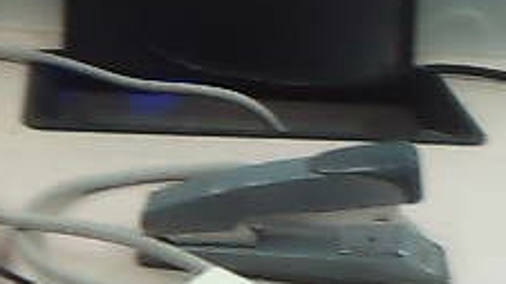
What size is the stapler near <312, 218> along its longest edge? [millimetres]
107 millimetres

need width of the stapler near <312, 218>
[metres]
0.052 metres

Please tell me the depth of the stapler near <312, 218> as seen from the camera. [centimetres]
42.9 centimetres

